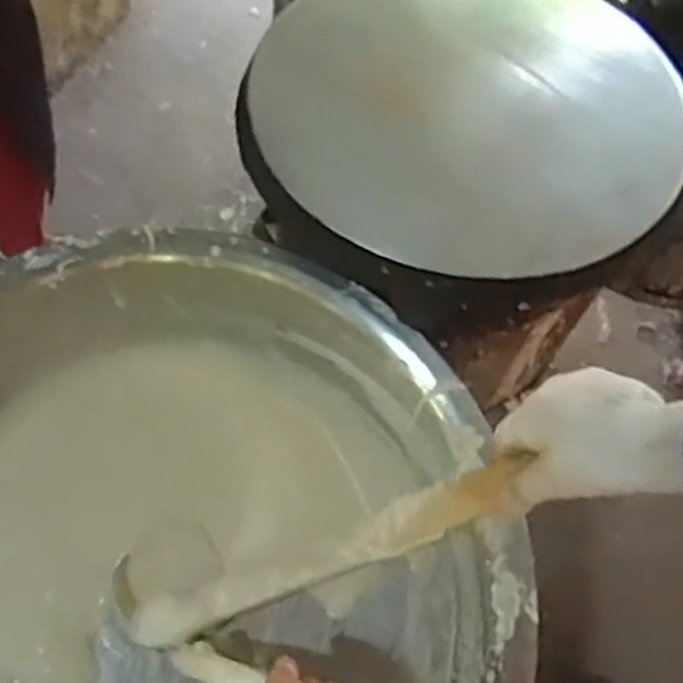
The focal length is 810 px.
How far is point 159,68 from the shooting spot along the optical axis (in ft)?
5.849

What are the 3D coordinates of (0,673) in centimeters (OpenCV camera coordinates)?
(-29.6, 28.8, 70.6)

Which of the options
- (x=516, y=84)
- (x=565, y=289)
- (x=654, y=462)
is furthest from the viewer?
(x=516, y=84)

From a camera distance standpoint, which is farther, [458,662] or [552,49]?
[552,49]

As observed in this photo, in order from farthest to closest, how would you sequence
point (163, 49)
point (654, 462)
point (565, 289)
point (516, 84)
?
point (163, 49) → point (516, 84) → point (565, 289) → point (654, 462)

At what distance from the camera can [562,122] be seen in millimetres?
741

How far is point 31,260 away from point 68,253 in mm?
32

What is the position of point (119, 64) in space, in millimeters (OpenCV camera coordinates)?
(-503, -628, 1758)

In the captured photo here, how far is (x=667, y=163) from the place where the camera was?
731mm

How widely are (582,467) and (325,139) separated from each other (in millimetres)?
337

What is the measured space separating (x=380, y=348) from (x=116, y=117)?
118.4cm

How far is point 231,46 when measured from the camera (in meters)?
1.863

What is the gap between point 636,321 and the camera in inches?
62.80

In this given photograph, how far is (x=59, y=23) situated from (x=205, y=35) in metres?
0.358

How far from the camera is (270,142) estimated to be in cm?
68.4

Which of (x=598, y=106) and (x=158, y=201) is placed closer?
(x=598, y=106)

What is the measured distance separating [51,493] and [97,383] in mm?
113

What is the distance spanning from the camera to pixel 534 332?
0.806 metres

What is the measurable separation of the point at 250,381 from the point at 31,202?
0.697 meters

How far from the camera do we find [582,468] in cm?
52.2

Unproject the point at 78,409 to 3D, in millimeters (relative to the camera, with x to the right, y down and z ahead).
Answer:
(-260, 67, 791)

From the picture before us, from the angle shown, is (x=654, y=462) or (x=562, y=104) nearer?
(x=654, y=462)

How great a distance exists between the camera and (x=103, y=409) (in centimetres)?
79.9
